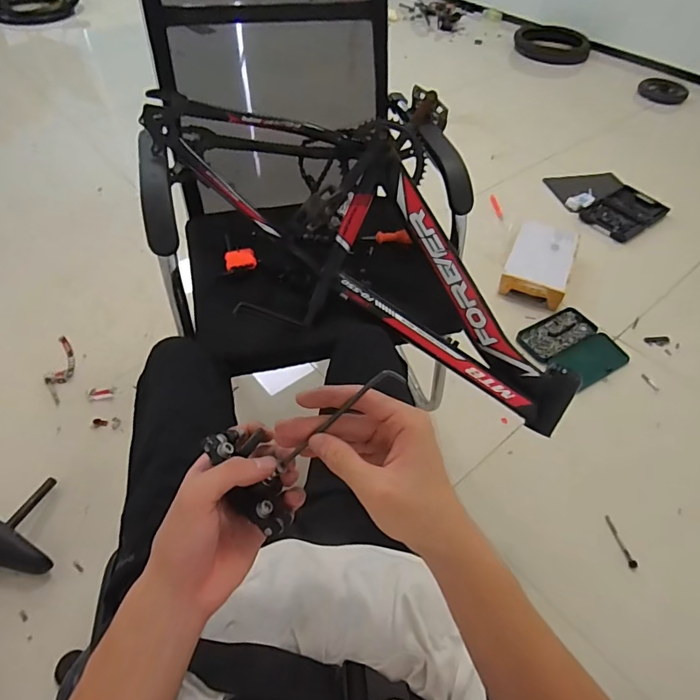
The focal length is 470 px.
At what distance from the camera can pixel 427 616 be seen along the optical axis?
0.418m

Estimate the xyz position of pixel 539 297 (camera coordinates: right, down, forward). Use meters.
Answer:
(0.590, -0.164, 1.466)

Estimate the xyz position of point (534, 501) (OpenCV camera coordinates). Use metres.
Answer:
(0.443, 0.363, 1.129)

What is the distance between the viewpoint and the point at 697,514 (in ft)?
3.514

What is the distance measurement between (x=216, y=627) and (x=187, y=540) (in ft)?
0.442

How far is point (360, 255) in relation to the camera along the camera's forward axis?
3.025 feet

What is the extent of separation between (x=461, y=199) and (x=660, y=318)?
3.342 ft

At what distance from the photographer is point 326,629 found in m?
0.365

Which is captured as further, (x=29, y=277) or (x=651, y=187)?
(x=651, y=187)

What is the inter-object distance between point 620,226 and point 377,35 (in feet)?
4.137

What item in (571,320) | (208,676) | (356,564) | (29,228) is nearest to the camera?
(208,676)

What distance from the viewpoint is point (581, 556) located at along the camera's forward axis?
1039mm

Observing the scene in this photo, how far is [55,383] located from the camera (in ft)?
4.072

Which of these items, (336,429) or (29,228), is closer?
(336,429)

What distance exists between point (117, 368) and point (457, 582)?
120.5cm

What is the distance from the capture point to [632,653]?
924 millimetres

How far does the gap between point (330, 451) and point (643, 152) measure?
251.2 centimetres

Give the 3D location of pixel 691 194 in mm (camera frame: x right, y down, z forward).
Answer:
(1417, -645, 1951)

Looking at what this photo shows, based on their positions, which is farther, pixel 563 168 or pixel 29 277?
pixel 563 168

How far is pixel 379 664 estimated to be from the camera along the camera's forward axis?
35.4 cm

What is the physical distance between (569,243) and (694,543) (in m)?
0.934

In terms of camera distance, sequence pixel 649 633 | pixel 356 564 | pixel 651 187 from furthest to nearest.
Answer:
pixel 651 187 → pixel 649 633 → pixel 356 564

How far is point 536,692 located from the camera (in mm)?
307
